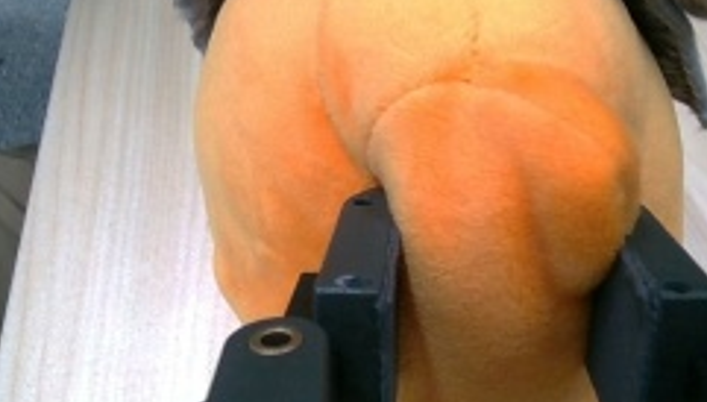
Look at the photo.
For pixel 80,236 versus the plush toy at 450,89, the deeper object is pixel 80,236.
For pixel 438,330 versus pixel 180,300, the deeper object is pixel 180,300.
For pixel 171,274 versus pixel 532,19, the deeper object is pixel 171,274.
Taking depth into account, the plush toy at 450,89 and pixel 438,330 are 3.1 cm apart.
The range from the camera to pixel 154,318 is 19.4 cm.
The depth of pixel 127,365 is 18.5 cm.
